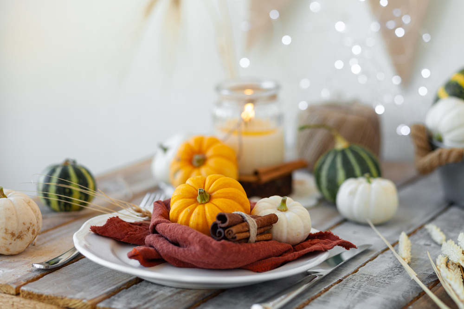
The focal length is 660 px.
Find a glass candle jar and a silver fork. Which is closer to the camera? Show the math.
Glass candle jar: at (250, 122), depth ≈ 95.2 cm
Silver fork: at (75, 252), depth ≈ 69.7 cm
Compare the depths: 69.7 < 95.2
Closer to the camera: silver fork
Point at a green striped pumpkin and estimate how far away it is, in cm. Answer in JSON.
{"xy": [341, 164], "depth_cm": 89.1}
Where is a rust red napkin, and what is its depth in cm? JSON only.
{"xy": [205, 246], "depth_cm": 59.9}
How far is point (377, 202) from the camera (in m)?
0.804
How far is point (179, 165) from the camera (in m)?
0.879
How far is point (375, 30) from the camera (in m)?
1.126
